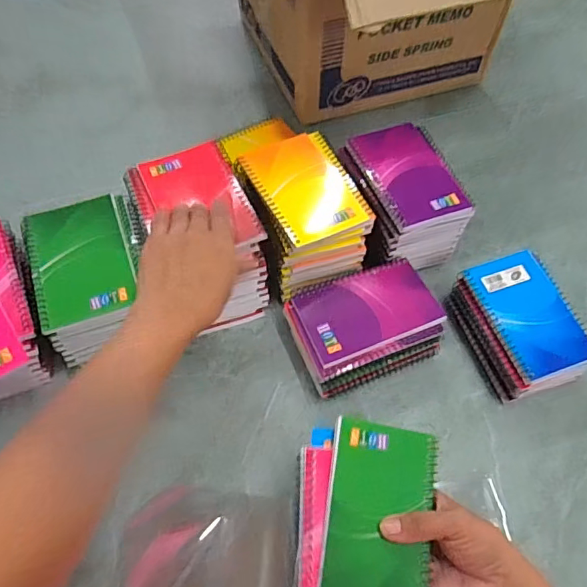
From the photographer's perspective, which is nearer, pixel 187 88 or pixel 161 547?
pixel 161 547

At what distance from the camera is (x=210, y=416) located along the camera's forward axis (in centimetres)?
48.2

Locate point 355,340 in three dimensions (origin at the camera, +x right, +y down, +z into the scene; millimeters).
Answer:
(59, 44, 462)

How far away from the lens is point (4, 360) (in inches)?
16.25

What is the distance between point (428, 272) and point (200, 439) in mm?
314

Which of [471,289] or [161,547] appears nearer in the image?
[161,547]

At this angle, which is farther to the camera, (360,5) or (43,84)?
(43,84)

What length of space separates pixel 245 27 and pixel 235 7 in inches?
2.19

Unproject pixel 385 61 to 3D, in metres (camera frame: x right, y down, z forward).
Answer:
(0.125, -0.312, 0.663)

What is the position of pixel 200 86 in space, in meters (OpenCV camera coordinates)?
(-0.137, -0.310, 0.761)

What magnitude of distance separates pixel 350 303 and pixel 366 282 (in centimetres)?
3.0

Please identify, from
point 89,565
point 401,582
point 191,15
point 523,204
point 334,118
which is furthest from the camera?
point 191,15

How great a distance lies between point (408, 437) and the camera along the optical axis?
38.9 centimetres

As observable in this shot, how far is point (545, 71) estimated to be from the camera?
78.6cm

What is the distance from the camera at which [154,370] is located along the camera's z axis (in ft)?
1.068

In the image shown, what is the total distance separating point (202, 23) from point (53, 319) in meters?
0.611

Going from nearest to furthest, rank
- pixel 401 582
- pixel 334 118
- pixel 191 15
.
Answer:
pixel 401 582 → pixel 334 118 → pixel 191 15

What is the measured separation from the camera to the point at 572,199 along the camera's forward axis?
0.632 m

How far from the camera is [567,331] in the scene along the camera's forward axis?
467 millimetres

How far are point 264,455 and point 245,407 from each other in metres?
0.051

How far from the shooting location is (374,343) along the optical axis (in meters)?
0.464

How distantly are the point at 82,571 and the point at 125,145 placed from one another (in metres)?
0.503

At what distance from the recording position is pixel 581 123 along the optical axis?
2.365 feet
